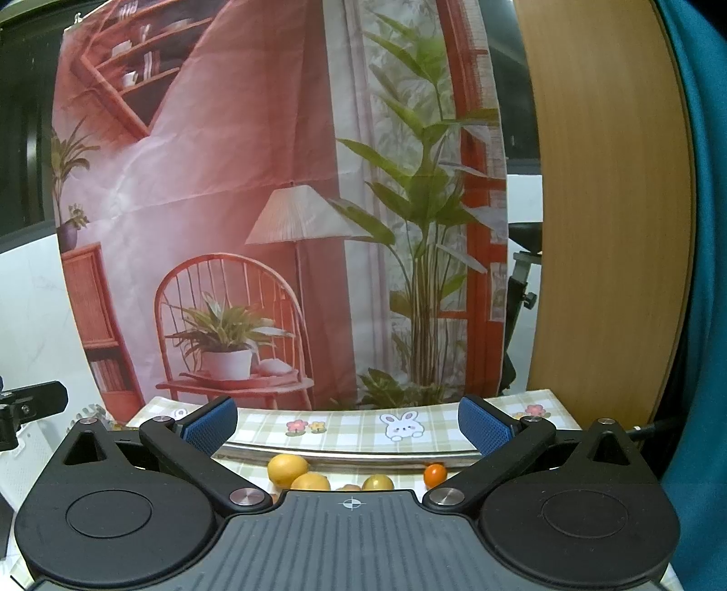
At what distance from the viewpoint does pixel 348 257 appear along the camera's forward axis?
0.823 metres

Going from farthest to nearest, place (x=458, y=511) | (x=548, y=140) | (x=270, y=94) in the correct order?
1. (x=270, y=94)
2. (x=548, y=140)
3. (x=458, y=511)

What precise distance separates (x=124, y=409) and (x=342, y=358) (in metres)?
0.816

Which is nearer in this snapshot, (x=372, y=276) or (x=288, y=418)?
(x=288, y=418)

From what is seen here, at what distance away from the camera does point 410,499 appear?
0.189ft

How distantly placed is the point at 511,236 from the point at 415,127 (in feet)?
1.737

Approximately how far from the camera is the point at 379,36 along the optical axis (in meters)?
0.636

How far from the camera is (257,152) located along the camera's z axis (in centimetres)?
74.3

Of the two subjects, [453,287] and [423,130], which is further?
[453,287]

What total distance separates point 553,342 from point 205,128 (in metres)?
0.985

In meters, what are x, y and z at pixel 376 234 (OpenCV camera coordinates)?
(0.067, -0.198, 0.804)

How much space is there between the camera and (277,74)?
67.6cm

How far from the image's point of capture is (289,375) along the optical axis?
92.4cm

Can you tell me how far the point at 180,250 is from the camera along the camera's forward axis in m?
0.819

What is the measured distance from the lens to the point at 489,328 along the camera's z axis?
0.865 meters

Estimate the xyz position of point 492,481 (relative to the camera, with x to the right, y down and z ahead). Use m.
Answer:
(0.030, 0.034, 0.060)

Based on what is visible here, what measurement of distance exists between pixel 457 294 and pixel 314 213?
413mm

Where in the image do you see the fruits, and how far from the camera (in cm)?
(287, 469), 48.1 cm
